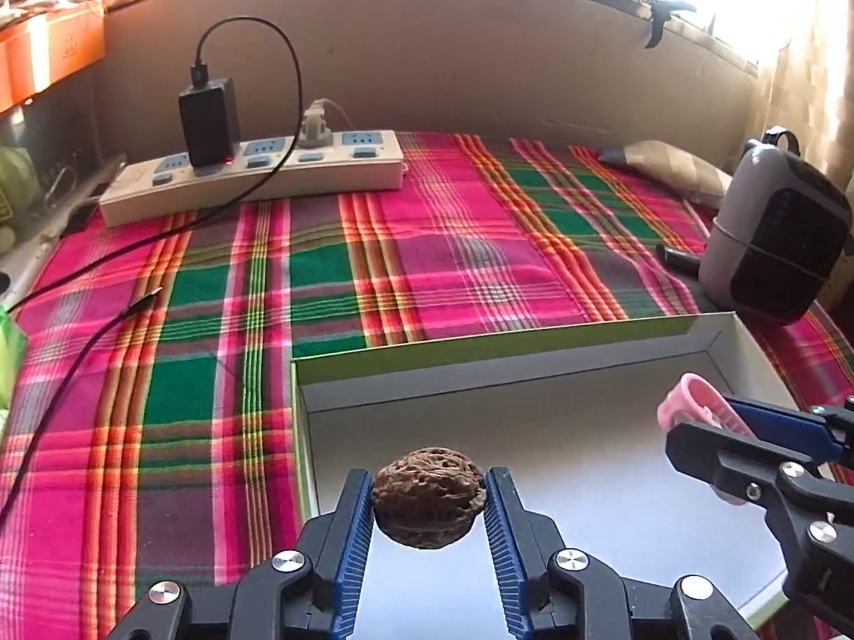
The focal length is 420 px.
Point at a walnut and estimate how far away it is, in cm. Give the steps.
Pixel: (428, 496)
Endpoints: (374, 509), (484, 487)
Apparent size = sqrt((484 - 374)**2 + (509 - 487)**2) = 112 px
True size ~ 3.0 cm
Distance from the camera = focal length * true size / apparent size = 420 * 3.0 / 112 = 11.2 cm
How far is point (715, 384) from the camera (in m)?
0.210
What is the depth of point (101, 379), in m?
0.173
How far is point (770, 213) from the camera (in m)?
0.190
